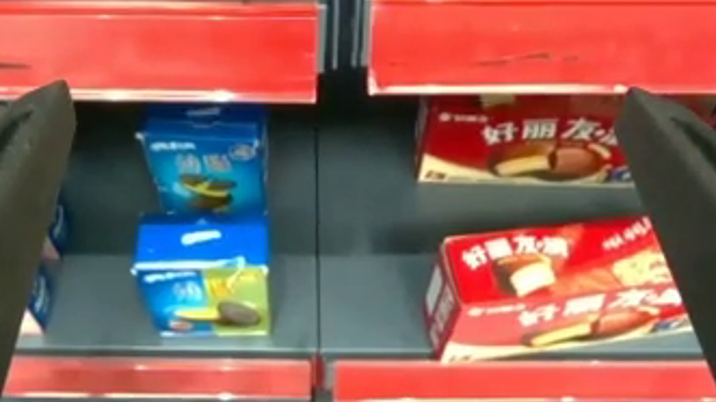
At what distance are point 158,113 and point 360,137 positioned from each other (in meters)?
0.232

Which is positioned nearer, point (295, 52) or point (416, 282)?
point (295, 52)

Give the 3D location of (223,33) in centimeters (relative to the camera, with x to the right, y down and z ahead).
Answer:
(-5.1, -6.3, 26.1)

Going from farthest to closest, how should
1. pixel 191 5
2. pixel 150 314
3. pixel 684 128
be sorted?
pixel 150 314 > pixel 191 5 > pixel 684 128

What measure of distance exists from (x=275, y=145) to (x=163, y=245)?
22.2 cm

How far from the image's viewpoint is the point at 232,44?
263mm

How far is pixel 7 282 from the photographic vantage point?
91 mm

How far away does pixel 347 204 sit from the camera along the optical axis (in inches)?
26.64

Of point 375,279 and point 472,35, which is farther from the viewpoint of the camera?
point 375,279

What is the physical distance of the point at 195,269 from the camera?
0.508 m

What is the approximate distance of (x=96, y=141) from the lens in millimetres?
694

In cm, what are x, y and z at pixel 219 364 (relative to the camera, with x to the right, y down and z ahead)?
(-11.8, 13.6, 60.4)

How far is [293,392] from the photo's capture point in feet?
2.042

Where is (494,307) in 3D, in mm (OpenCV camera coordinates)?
(95, 75, 522)

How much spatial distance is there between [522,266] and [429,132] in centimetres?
15.8

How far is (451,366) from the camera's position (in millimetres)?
609

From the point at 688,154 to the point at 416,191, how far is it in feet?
1.899

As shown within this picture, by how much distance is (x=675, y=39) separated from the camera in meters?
0.273

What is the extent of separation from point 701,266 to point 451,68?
0.177 m

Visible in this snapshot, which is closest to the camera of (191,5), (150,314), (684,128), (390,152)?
(684,128)

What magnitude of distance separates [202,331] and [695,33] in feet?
1.464

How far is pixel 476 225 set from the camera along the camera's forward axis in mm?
672

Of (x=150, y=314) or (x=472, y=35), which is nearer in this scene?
(x=472, y=35)
